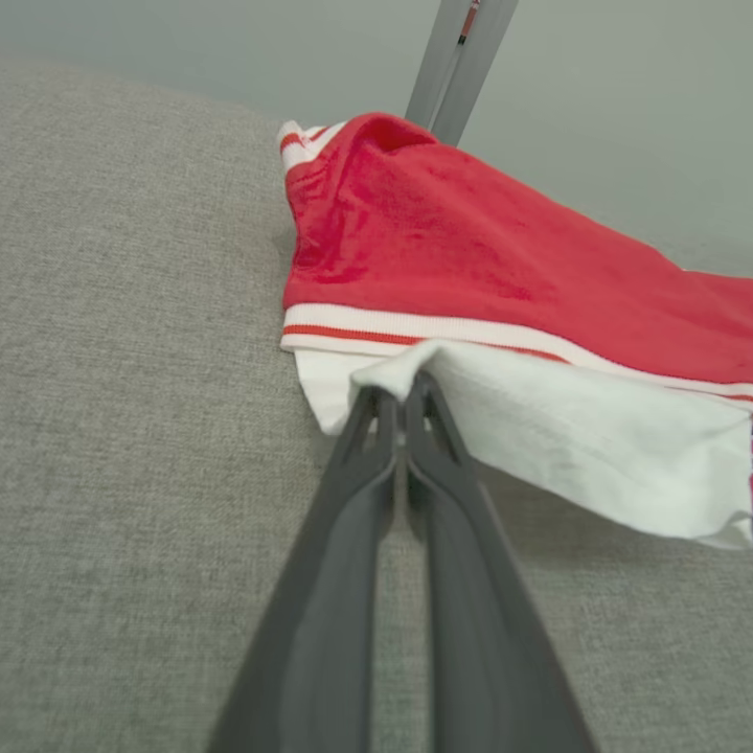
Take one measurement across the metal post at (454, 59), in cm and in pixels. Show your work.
Physical size ≈ 7.8 cm
Endpoints: (426, 48), (488, 74)
Apparent size = √((488 − 426)² + (74 − 48)²) = 67 px
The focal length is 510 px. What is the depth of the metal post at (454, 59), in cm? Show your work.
Distance = focal length × physical size ÷ apparent size = 510 × 7.8 ÷ 67 = 59.4 cm
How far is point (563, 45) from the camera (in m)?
0.571
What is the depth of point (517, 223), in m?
0.209
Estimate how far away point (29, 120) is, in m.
0.227
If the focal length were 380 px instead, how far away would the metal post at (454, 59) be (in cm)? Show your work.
Distance = focal length × physical size ÷ apparent size = 380 × 7.8 ÷ 67 = 44.2 cm
